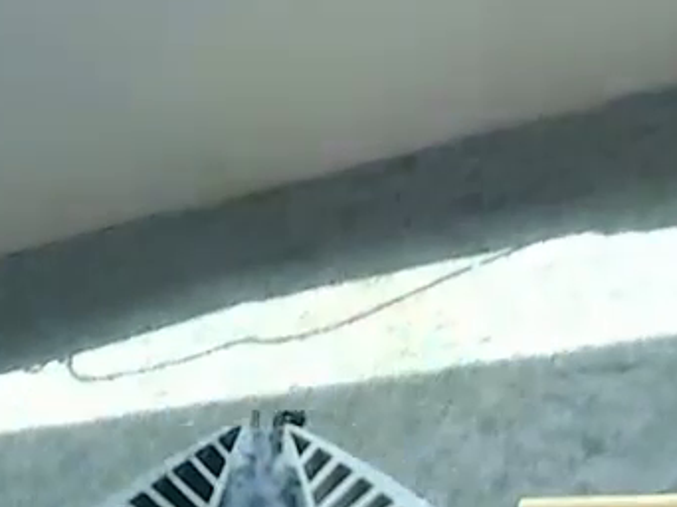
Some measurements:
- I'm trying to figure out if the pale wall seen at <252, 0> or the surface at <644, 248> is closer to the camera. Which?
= surface at <644, 248>
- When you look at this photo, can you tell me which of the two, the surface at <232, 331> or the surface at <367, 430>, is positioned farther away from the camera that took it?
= surface at <232, 331>
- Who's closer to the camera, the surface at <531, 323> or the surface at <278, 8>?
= surface at <531, 323>
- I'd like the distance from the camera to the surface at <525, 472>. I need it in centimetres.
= 28
